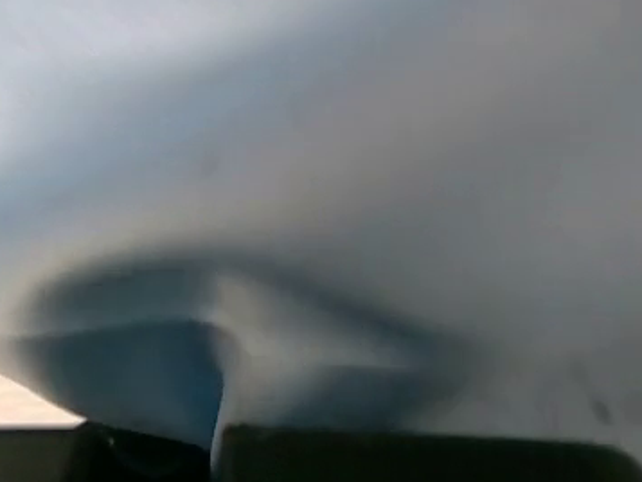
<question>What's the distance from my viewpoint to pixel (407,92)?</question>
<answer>About 8 inches</answer>
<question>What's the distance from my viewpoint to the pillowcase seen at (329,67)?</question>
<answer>About 8 inches</answer>
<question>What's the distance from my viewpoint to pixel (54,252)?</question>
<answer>About 8 inches</answer>
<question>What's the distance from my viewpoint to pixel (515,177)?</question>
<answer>About 9 inches</answer>
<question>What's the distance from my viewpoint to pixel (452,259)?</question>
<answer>About 9 inches</answer>
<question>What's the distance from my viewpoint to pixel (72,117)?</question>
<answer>About 8 inches</answer>
